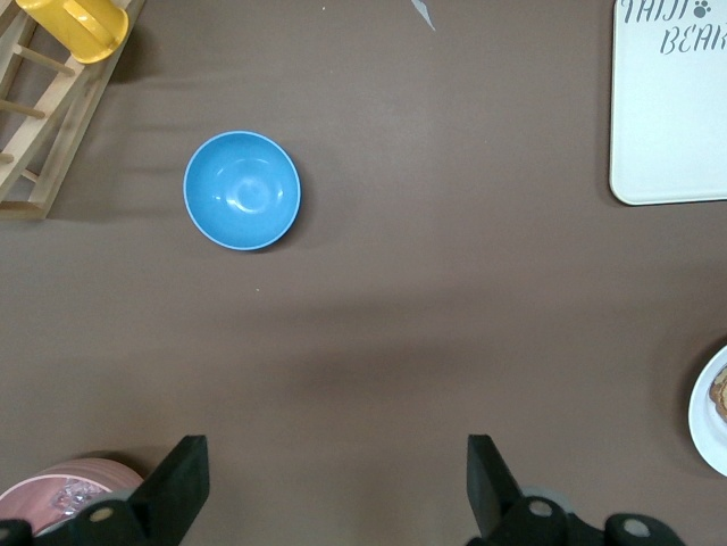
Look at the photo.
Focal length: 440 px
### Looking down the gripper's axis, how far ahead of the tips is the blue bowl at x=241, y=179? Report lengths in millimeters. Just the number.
388

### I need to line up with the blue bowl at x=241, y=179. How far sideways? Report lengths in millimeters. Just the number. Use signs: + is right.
-145

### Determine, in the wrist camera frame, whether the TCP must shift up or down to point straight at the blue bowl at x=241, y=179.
up

